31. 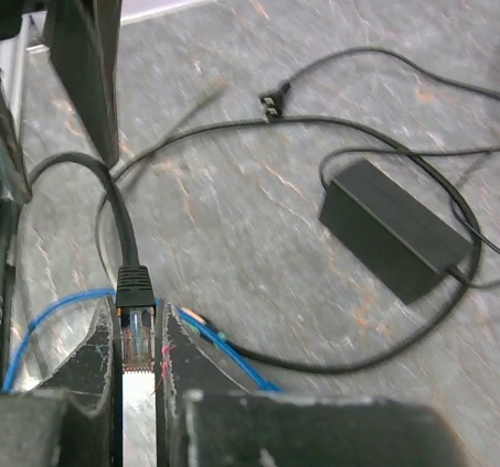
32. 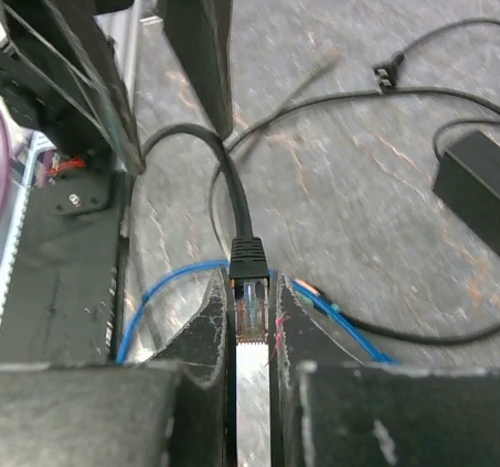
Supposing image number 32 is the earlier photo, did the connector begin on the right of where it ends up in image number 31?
yes
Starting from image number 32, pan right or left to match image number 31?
right
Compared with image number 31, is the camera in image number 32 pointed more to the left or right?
left
